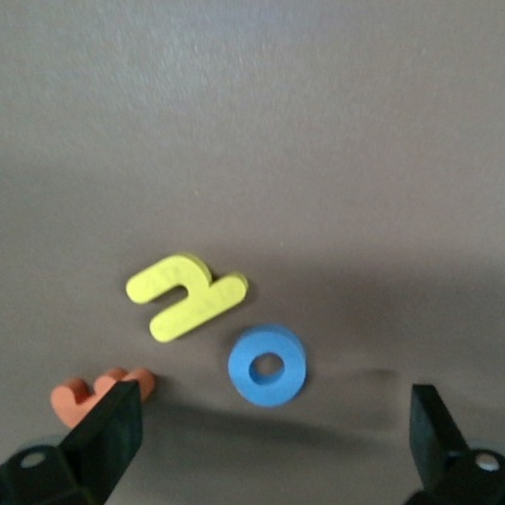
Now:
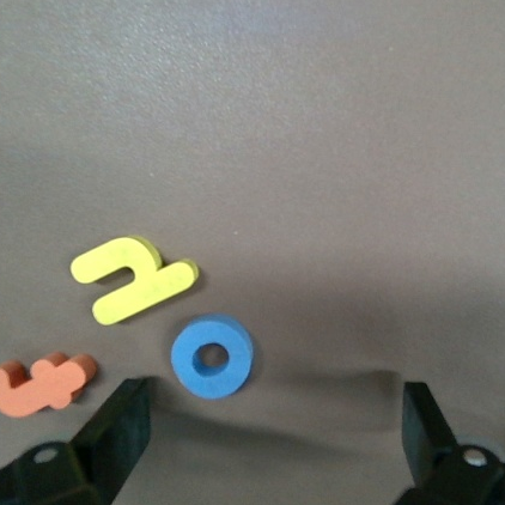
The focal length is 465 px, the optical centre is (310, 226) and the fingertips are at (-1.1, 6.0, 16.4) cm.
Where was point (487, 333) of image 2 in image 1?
out of view
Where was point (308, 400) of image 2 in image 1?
[361, 402]
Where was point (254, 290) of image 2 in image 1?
[303, 298]
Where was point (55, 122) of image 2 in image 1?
[100, 148]
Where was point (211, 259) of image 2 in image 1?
[259, 271]
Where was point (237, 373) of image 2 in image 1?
[293, 381]
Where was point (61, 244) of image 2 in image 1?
[114, 266]
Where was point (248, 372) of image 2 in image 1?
[304, 379]
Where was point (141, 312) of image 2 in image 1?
[197, 328]
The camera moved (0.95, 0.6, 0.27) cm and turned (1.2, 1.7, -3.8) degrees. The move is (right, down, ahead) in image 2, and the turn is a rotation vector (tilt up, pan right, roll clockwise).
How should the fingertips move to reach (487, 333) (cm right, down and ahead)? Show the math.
Match in image 1: out of view, so can't triangulate
Depth by eye ≈ 15.3 cm
Right of the camera = (x - centre x) · depth / focal length = (487 - 310) · 15.3 / 465 = 5.8 cm
Down from the camera = (y - centre y) · depth / focal length = (333 - 226) · 15.3 / 465 = 3.5 cm
Offset = (right, down, depth) - fingertips = (5.8, 3.5, 15.3) - (-1.1, 6.0, 16.4) = (6.9, -2.5, -1.1) cm
Between the fingers? no
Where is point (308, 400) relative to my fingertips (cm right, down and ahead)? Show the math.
Match in image 1: (361, 402)
Lens distortion: small
With the camera's turn undone = (361, 402) rotated by (-1.2, -1.7, 3.8) degrees = (335, 415)
Shift in x = 335 - 308 = 27 px
Pixels from centre = 335 - 310 = 25 px
Depth = (focal length · move right - pixels from centre · move ahead) / shift = (465 · 0.95 - 25 · 0.27) / 27 = (441.75 - 6.75) / 27 = 435 / 27 = 16.1 cm
Right of the camera = (x - centre x) · depth / focal length = (308 - 310) · 16.1 / 465 = -0.1 cm
Down from the camera = (y - centre y) · depth / focal length = (400 - 226) · 16.1 / 465 = 6.0 cm
Offset = (right, down, depth) - fingertips = (-0.1, 6.0, 16.1) - (-1.1, 6.0, 16.4) = (1.0, 0.0, -0.3) cm
Between the fingers? yes
